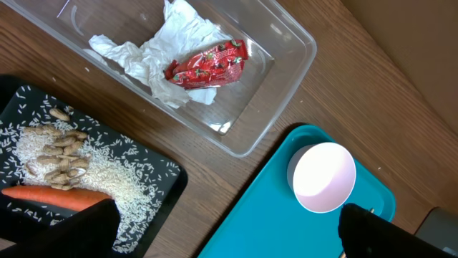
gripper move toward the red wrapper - 0.02 m left; 0.01 m up; 0.24 m forward
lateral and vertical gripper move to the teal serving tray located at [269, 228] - 0.07 m right; 0.28 m down
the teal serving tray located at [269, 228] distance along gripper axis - 0.23 m
